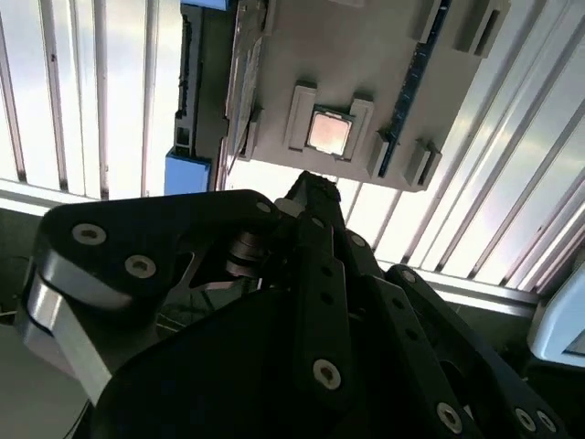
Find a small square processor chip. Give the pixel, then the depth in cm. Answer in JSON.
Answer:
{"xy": [330, 133], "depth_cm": 30.3}

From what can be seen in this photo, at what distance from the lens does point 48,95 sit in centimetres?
31.0

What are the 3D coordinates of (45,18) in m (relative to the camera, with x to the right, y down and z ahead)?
(-0.192, -0.155, 0.280)

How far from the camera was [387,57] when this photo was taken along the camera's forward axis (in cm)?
27.8

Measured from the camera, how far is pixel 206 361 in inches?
2.53

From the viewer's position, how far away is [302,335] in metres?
0.070

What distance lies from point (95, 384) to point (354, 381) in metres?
0.046

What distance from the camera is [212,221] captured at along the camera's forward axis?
9.6 centimetres

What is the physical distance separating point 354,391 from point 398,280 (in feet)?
0.192

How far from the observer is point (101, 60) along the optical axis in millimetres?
295

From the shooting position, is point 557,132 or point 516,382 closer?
point 516,382

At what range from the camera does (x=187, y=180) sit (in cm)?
17.1

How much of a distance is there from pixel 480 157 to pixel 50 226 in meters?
0.345

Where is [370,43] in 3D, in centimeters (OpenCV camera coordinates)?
(6.1, -13.2, 27.3)

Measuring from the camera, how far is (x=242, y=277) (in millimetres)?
110

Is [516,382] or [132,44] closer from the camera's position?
[516,382]

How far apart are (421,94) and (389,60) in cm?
3.9

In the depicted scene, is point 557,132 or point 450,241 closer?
point 557,132
